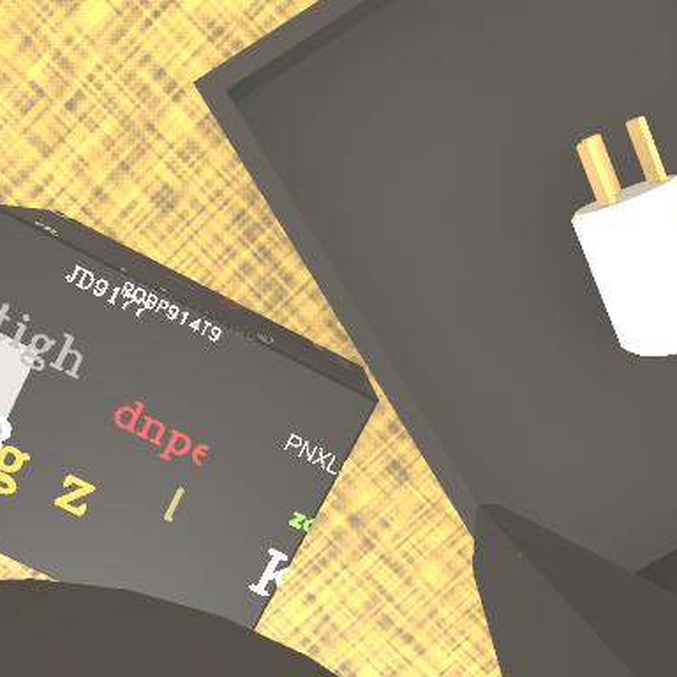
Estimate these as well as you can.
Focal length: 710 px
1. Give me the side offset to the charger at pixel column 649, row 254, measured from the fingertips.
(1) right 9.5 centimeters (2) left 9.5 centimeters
1
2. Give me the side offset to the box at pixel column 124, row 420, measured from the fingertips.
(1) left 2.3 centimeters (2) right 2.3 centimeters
1
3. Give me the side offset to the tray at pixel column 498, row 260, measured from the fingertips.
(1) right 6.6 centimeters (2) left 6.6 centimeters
1
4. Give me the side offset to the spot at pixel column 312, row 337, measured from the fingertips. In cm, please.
Right 1.7 centimeters
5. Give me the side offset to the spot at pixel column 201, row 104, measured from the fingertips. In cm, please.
Left 1.2 centimeters
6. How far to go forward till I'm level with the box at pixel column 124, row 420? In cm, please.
1.1 centimeters
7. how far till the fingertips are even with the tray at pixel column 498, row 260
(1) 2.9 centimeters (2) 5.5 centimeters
2
